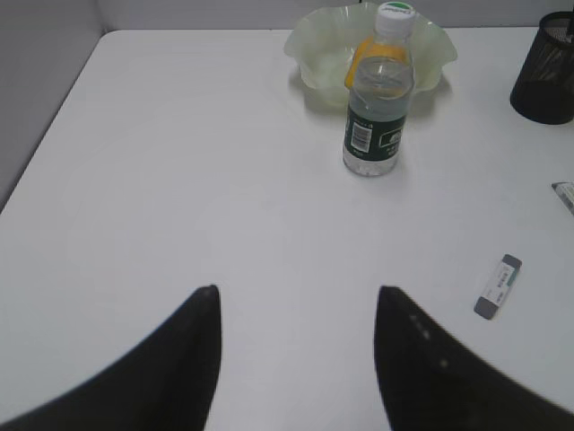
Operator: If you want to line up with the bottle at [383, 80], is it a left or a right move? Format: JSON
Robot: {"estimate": "right"}
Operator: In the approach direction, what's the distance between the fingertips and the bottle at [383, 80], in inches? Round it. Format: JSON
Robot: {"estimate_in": 12}
